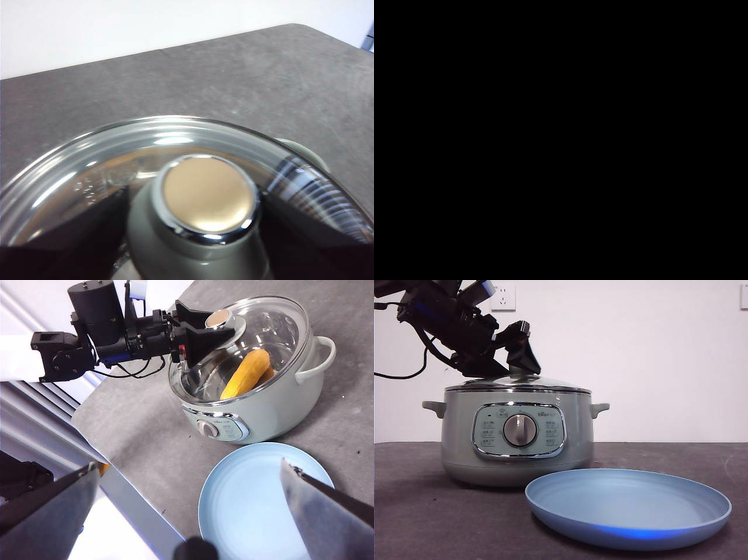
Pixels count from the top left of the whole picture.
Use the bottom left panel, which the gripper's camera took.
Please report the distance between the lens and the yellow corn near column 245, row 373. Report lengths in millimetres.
459 mm

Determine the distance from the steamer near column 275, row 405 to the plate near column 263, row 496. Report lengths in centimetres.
14.1 cm

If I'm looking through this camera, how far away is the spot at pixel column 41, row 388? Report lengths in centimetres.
145.8 cm

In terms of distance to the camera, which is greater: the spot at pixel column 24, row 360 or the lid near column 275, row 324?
the lid near column 275, row 324

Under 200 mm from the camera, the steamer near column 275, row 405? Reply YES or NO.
NO

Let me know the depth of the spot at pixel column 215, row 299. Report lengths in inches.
33.6 in

